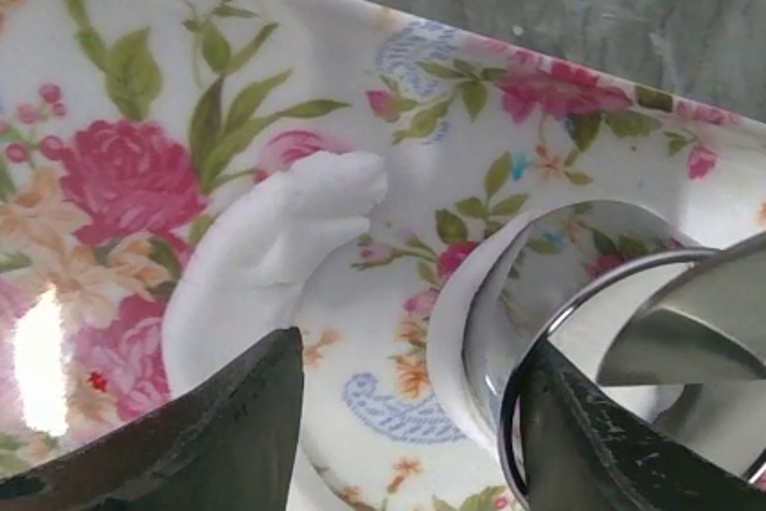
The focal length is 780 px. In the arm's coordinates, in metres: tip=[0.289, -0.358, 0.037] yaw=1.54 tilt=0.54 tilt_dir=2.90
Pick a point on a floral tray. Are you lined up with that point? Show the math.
Floral tray: at (71, 76)
Where the gripper would land: (402, 310)
Offset right in the picture ≈ -0.061 m
Offset up in the picture ≈ 0.050 m
Picture right, in the arm's axes = (cos(yaw), sin(yaw)) = (cos(1.54), sin(1.54)) = (0.031, 1.000)
Picture up, in the arm's axes = (-sin(yaw), cos(yaw)) = (-1.000, 0.031)
Move = offset right × picture right + offset up × picture up = -0.061 × (0.031, 1.000) + 0.050 × (-1.000, 0.031) = (-0.052, -0.059) m
New position = tip + move = (0.289, -0.358) + (-0.052, -0.059) = (0.237, -0.417) m
Length of the move = √((-0.052)² + (-0.059)²) = 0.079 m
Lined up (within 0.02 m)? 0.079 ≥ 0.02, so no
